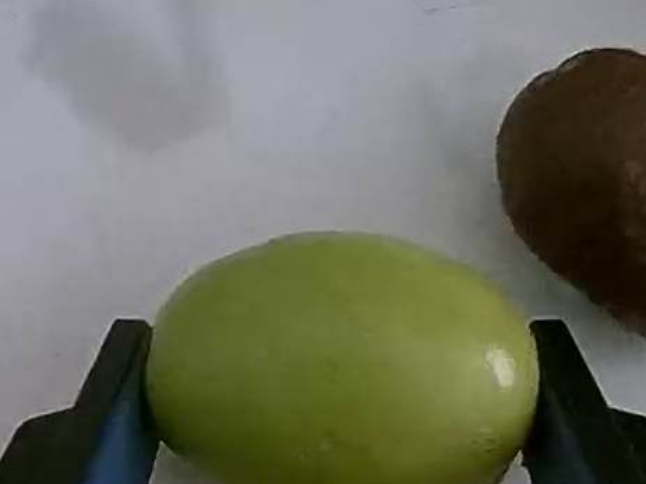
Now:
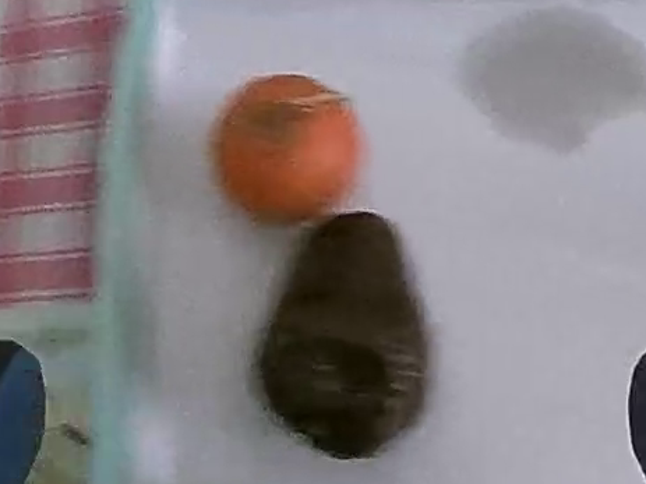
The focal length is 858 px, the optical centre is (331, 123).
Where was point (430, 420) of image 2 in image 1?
out of view
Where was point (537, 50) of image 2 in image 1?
out of view
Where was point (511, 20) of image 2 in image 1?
out of view
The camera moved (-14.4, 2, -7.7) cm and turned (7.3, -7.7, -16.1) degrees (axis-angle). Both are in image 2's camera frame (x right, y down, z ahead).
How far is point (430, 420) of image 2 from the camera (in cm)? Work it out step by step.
In image 1: out of view, so can't triangulate
Estimated depth: about 18.3 cm
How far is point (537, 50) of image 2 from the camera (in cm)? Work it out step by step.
In image 1: out of view, so can't triangulate
Estimated depth: about 23.7 cm
